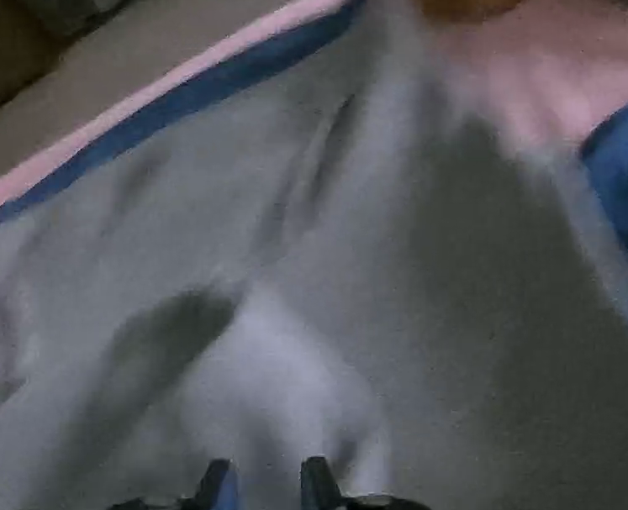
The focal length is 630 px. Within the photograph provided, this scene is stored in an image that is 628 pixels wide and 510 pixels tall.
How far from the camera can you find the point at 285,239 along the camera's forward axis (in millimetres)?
307

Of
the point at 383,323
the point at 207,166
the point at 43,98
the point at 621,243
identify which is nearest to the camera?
the point at 621,243

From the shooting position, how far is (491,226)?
247mm

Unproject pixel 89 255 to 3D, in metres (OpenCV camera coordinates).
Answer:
(-0.143, -0.002, 0.383)

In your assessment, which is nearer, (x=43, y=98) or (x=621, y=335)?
(x=621, y=335)

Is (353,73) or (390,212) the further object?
(353,73)

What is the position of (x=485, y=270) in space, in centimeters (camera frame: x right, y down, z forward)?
(6.7, 0.5, 23.9)

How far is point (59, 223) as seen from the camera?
42.4 centimetres

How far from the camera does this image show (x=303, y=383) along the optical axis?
23.3cm

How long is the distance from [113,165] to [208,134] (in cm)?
8.4

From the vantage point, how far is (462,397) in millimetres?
214

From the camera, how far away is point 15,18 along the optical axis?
6.506 ft

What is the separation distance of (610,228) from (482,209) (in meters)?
0.060

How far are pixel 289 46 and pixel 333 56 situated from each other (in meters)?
0.061

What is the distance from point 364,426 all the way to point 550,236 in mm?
99

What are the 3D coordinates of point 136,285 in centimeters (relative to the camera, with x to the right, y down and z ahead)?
(-9.9, 1.6, 34.2)

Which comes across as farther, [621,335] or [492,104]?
[492,104]

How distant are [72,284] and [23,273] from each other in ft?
0.215

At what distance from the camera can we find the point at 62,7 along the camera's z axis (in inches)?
82.22

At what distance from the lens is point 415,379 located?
0.229 metres

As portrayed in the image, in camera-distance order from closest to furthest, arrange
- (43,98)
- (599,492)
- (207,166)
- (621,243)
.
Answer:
(599,492) → (621,243) → (207,166) → (43,98)

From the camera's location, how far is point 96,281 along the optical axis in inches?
14.24

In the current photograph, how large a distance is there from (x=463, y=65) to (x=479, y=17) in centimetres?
5.2
